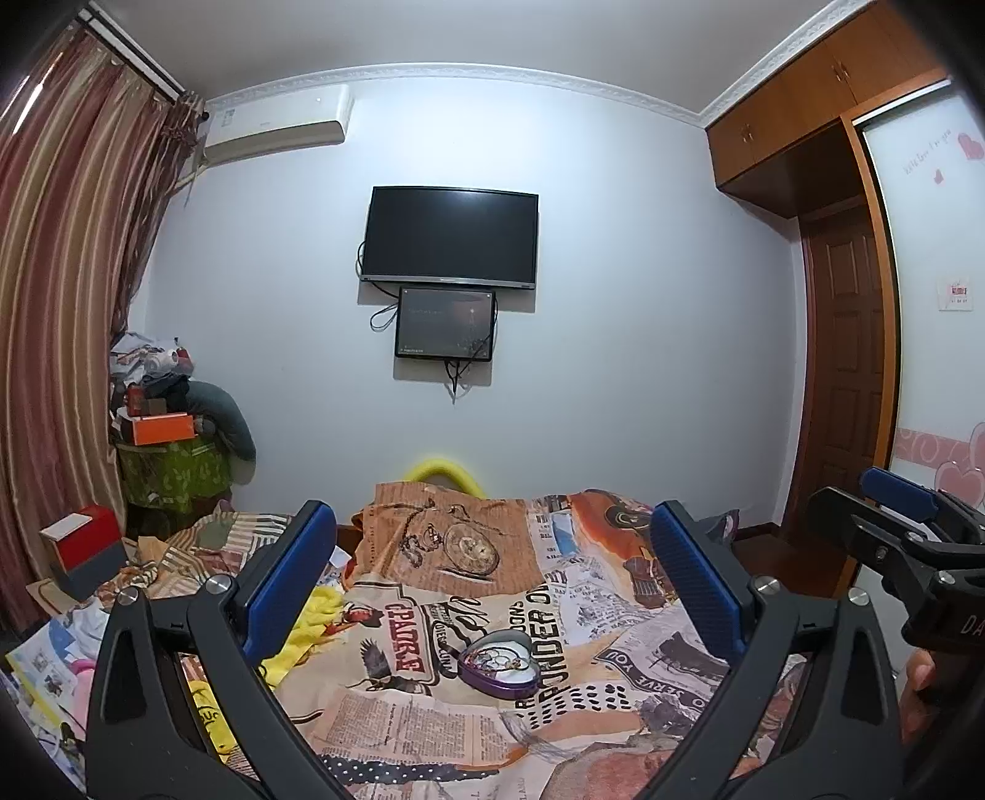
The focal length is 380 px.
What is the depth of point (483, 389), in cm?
162.2
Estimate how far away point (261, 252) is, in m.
1.460
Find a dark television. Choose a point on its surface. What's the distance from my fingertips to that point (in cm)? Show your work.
Where the fingertips would meet: at (493, 495), depth ≈ 13.1 cm
Dark television: at (439, 323), depth ≈ 150.5 cm
Forward = object depth - fingertip depth = 150.5 - 13.1 = 137.4 cm
Right of the fingertips ≈ -22.0 cm
Down from the fingertips ≈ -33.1 cm
Distance = √(forward² + right² + down²) = √(137.4² + (-22.0)² + (-33.1)²) = 143.0 cm
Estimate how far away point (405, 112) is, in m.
1.459
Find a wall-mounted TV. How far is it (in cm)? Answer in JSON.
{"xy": [425, 234], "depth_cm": 146.9}
